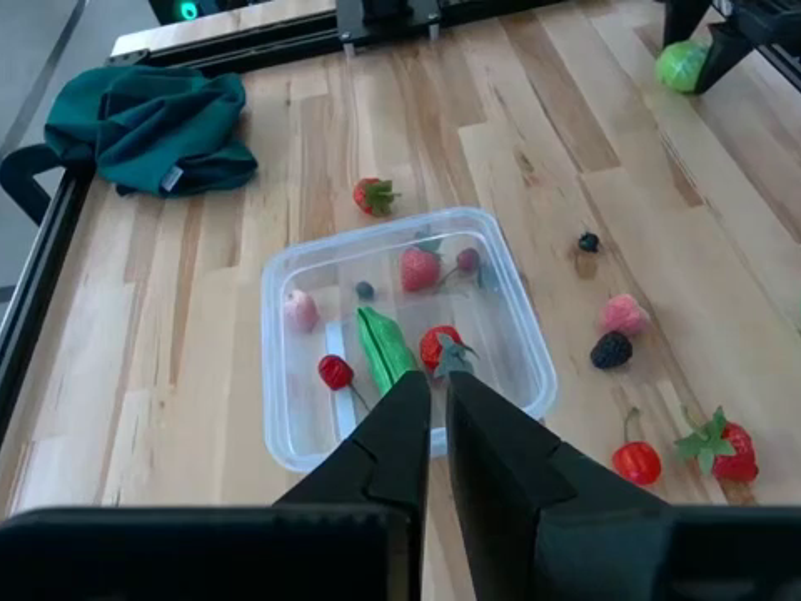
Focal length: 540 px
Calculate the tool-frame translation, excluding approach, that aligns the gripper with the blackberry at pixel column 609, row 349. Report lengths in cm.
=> right by 13.5 and down by 9.8
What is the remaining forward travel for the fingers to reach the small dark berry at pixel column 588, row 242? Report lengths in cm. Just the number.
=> 33.4
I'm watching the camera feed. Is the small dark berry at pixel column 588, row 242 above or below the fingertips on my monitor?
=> above
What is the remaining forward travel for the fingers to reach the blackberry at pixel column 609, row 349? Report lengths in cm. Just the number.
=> 24.0
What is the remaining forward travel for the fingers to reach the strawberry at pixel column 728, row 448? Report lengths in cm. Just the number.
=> 16.8
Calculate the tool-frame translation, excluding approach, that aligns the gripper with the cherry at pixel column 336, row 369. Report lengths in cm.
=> left by 5.5 and down by 12.3
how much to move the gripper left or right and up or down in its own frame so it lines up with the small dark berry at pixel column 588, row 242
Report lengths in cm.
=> right by 14.5 and down by 4.6
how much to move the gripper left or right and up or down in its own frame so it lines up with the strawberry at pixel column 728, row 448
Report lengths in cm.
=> right by 18.2 and down by 12.8
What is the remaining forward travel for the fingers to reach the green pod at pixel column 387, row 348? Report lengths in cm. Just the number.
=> 26.3
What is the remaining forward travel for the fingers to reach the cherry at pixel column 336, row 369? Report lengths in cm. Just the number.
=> 25.8
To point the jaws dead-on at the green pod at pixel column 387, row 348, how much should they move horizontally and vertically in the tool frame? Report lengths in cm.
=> left by 1.7 and down by 10.8
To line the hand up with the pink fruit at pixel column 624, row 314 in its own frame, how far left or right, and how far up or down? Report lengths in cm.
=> right by 15.1 and down by 8.1
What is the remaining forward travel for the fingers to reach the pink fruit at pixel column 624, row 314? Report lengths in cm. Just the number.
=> 26.0
